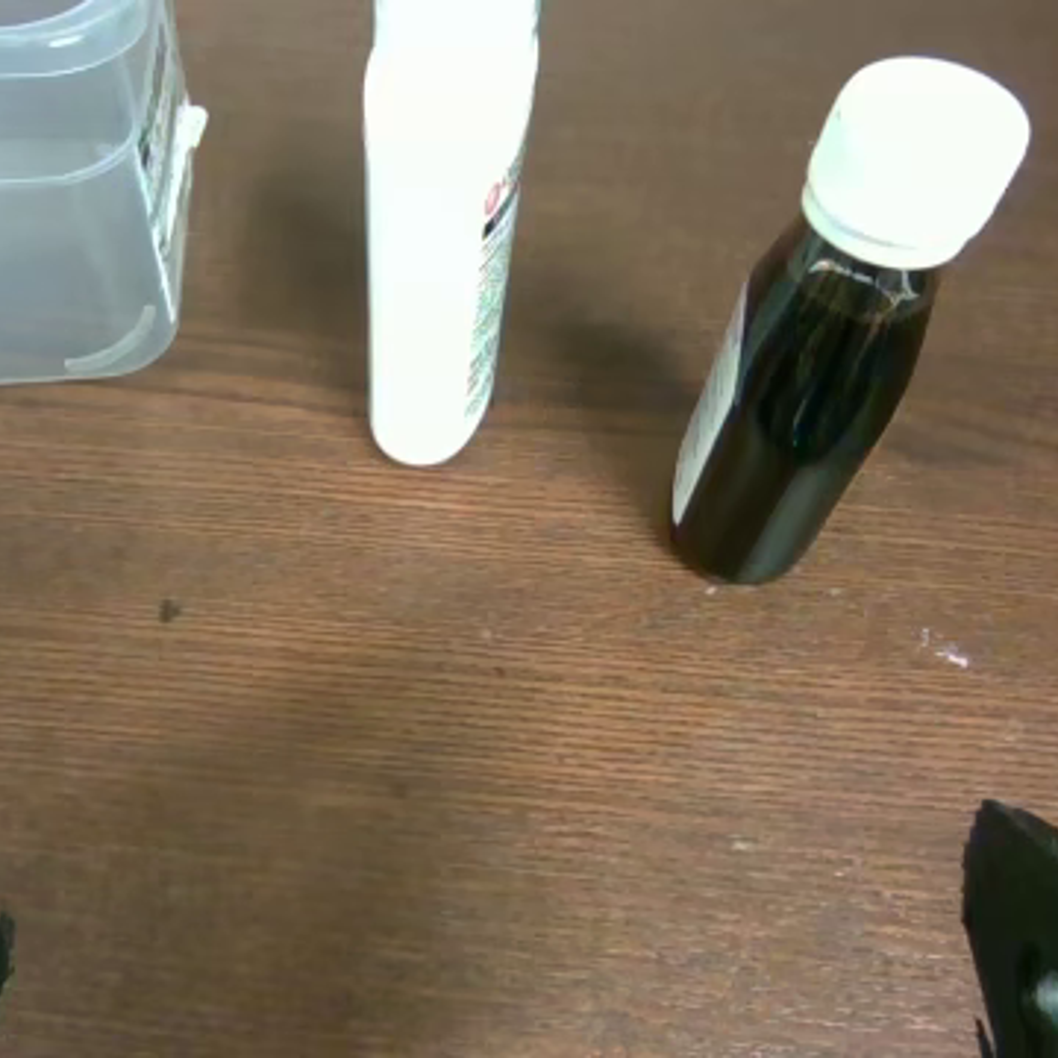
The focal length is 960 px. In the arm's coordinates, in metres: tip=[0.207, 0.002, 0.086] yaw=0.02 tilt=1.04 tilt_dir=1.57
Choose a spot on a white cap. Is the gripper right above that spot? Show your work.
White cap: pixel (921, 145)
Where the gripper would land: (410, 1021)
Offset right in the picture ≈ 0.076 m
Offset up in the picture ≈ 0.109 m
Picture right, in the arm's axes = (cos(yaw), sin(yaw)) = (cos(0.02), sin(0.02)) = (1.000, 0.020)
Picture up, in the arm's axes = (-sin(yaw), cos(yaw)) = (-0.020, 1.000)
Move = offset right × picture right + offset up × picture up = 0.076 × (1.000, 0.020) + 0.109 × (-0.020, 1.000) = (0.074, 0.111) m
Goal = tip + move = (0.207, 0.002) + (0.074, 0.111) = (0.281, 0.113) m
Length of the move = √(0.074² + 0.111²) = 0.133 m
Lined up (within 0.02 m)? 0.133 ≥ 0.02, so no
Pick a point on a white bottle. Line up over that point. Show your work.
White bottle: pixel (451, 310)
Where the gripper would land: (410, 1021)
Offset right in the picture ≈ 0.005 m
Offset up in the picture ≈ 0.128 m
Picture right, in the arm's axes = (cos(yaw), sin(yaw)) = (cos(0.02), sin(0.02)) = (1.000, 0.020)
Picture up, in the arm's axes = (-sin(yaw), cos(yaw)) = (-0.020, 1.000)
Move = offset right × picture right + offset up × picture up = 0.005 × (1.000, 0.020) + 0.128 × (-0.020, 1.000) = (0.002, 0.128) m
Goal = tip + move = (0.207, 0.002) + (0.002, 0.128) = (0.209, 0.130) m
Length of the move = √(0.002² + 0.128²) = 0.128 m
Lined up before the move (within 0.02 m)? 0.128 ≥ 0.02, so no
